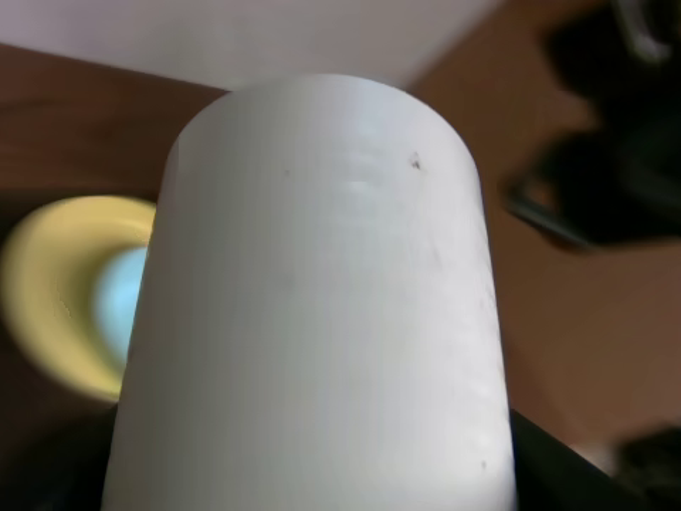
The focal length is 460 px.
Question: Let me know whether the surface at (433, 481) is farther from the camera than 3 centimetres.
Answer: yes

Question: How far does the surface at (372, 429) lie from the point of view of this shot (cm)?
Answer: I'd estimate 6.2 centimetres.

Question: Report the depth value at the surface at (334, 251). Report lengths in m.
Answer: About 0.072 metres from the camera.

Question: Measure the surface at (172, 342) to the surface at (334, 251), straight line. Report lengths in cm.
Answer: ~2.8 centimetres

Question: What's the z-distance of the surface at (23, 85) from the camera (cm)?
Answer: About 41.1 centimetres from the camera.

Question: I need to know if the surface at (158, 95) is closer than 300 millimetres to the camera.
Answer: no

